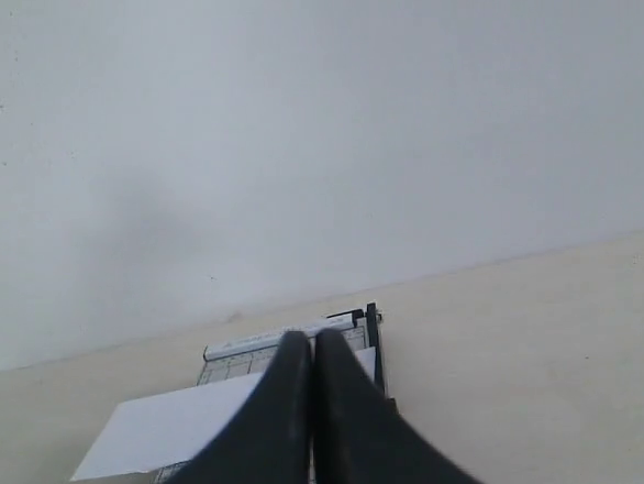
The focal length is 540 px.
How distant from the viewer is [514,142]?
0.624 meters

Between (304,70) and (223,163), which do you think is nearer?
(304,70)

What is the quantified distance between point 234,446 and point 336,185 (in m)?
0.588

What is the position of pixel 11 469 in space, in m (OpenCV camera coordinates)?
(-0.317, 0.231, 0.562)

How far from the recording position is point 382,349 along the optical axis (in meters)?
0.572

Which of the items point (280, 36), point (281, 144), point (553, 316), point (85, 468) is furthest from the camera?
point (281, 144)

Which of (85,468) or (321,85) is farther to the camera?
(321,85)

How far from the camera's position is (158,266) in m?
0.709

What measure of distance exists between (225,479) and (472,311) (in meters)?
0.564

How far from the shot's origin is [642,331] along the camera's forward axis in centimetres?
49.2

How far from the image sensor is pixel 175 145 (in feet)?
2.109

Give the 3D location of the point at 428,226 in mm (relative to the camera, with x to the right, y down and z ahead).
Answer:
(131, -20, 671)

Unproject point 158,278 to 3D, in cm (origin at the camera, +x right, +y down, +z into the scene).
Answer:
(-21.6, 4.8, 71.7)

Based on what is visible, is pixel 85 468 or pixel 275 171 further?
pixel 275 171

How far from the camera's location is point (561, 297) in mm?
578

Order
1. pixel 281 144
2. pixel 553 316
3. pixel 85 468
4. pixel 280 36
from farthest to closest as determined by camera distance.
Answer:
pixel 281 144, pixel 280 36, pixel 553 316, pixel 85 468

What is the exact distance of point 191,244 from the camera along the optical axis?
69.5 cm

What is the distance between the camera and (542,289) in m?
0.601

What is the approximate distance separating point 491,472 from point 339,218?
0.351 meters

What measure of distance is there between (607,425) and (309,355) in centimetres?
38.5

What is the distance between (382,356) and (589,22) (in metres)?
0.409

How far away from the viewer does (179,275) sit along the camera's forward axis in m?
0.714

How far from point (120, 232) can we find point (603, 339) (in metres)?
0.555
